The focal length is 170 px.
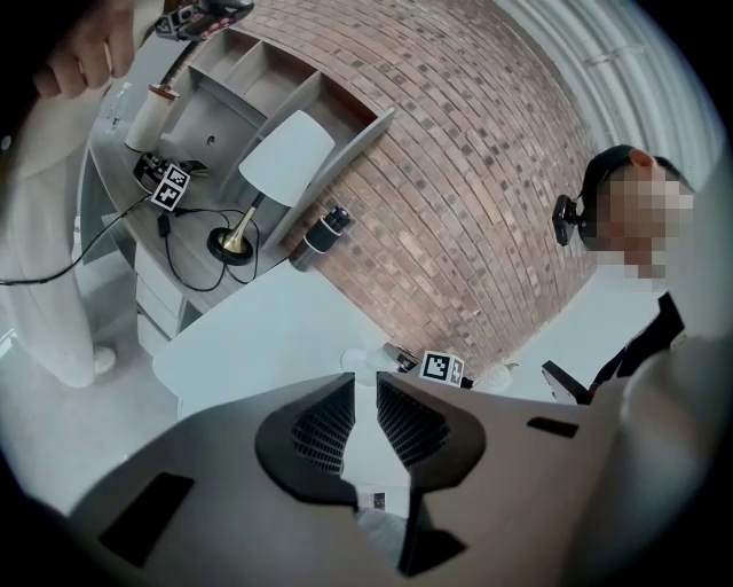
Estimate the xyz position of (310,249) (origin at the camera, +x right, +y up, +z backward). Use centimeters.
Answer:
(-17.0, 13.6, -53.7)

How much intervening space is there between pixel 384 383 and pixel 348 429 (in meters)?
0.043

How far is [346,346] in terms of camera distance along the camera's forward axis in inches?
20.09

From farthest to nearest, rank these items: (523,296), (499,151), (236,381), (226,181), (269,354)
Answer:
(523,296), (499,151), (226,181), (269,354), (236,381)

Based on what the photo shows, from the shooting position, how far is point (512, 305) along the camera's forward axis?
0.749m

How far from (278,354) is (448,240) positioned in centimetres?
68.2

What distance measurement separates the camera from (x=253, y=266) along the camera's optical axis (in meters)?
0.441

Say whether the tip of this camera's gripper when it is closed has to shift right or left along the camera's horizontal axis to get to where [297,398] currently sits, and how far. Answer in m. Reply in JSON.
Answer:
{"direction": "left", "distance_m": 0.039}

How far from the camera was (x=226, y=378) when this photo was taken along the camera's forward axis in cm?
20.7

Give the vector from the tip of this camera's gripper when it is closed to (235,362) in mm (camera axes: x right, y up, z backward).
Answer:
(-219, -65, -126)

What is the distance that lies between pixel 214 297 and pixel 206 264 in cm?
9.4

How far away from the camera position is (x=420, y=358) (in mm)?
896

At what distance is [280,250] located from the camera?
1.988ft

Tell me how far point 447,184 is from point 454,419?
2.359 ft

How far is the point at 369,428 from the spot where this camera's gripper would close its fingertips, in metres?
0.351

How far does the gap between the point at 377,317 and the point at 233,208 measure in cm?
73.4

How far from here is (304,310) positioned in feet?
1.553

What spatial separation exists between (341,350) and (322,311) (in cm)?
13.8

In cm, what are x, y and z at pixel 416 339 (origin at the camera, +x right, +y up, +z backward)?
(26.6, -24.6, -84.1)

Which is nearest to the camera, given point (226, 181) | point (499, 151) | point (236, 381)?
point (236, 381)

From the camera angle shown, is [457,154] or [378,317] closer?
[457,154]

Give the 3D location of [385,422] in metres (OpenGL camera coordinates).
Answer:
(0.014, -0.088, -0.100)

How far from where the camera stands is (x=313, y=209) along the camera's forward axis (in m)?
0.599

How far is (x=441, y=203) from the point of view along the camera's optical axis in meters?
0.577

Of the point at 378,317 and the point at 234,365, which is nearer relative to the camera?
the point at 234,365

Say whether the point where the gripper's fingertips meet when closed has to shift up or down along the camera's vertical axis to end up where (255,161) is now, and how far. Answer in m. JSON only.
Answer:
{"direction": "up", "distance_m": 0.307}

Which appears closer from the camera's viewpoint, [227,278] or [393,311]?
[227,278]
